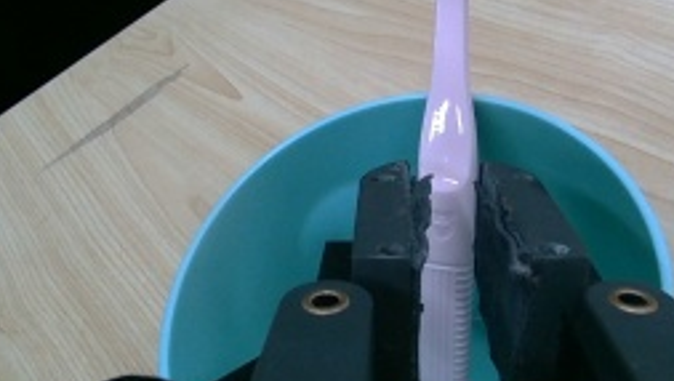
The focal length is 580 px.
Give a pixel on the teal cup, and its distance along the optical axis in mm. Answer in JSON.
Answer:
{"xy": [238, 249], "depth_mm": 128}

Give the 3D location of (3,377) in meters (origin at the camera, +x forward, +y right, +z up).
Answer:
(0.242, -0.129, -0.073)

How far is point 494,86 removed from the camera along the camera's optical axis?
0.840ft

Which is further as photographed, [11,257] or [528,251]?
[11,257]

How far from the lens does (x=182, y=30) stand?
0.360 meters

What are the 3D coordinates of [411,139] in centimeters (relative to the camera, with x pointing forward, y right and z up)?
(12.1, 1.6, 1.1)

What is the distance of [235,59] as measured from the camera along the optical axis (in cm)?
32.5

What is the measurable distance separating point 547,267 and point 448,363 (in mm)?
30

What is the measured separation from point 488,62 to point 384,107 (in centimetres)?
16.0

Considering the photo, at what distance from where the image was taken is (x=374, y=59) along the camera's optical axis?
0.955ft

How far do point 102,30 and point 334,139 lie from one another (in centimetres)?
72.0

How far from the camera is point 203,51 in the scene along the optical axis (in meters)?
0.339

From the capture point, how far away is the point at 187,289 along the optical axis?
11.5 centimetres

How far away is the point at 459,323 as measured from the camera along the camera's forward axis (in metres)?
0.093

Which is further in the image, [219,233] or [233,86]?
[233,86]

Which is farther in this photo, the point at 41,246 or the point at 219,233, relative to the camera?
the point at 41,246

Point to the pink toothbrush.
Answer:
(448, 62)

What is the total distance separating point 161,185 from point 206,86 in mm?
66

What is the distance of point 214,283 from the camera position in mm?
122
